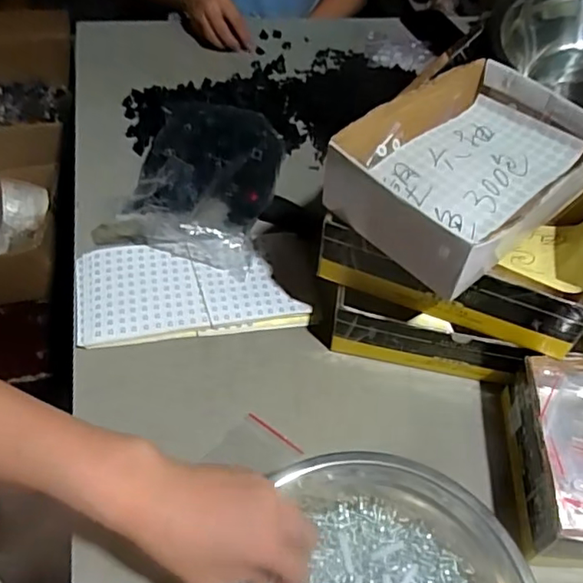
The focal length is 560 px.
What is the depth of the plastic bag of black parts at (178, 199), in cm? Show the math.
Edge pixels: (213, 103), (174, 255)
True size ~ 19.3 cm
Size in the image = sqrt((213 - 174)**2 + (255 - 103)**2) = 157 px
Depth = focal length * true size / size in the image = 560 * 19.3 / 157 = 68.8 cm
